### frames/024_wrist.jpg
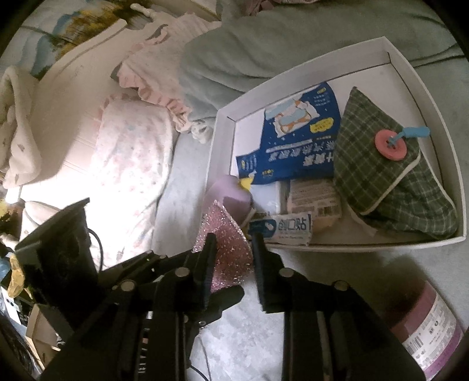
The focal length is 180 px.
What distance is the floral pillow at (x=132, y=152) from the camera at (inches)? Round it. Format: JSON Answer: {"estimate_in": 21}
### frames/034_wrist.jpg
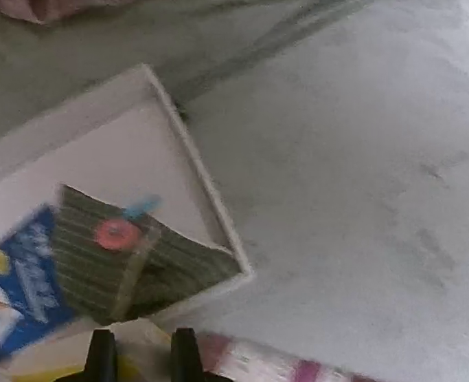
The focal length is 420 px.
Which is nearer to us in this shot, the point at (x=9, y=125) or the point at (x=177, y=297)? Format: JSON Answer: {"estimate": "point at (x=177, y=297)"}
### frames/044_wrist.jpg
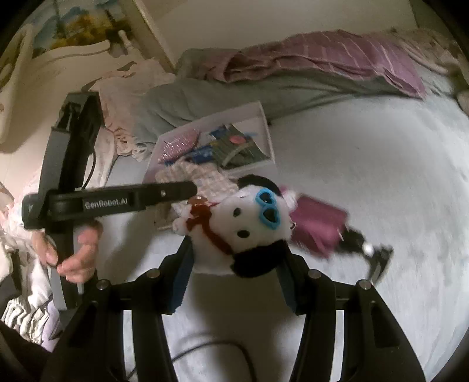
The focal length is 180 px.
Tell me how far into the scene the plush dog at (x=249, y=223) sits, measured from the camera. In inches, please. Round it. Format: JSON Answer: {"estimate_in": 4}
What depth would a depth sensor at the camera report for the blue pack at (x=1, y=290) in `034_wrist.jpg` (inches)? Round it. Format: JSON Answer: {"estimate_in": 11}
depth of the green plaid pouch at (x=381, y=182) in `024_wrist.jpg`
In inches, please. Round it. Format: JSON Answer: {"estimate_in": 3}
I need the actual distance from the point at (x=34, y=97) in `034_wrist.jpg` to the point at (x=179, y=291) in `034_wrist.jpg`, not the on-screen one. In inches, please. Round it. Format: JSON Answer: {"estimate_in": 8}
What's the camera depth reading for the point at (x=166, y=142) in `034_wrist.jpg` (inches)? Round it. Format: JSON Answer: {"estimate_in": 13}
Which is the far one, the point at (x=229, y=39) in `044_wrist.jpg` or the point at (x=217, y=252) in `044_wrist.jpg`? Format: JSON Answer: {"estimate": "point at (x=229, y=39) in `044_wrist.jpg`"}
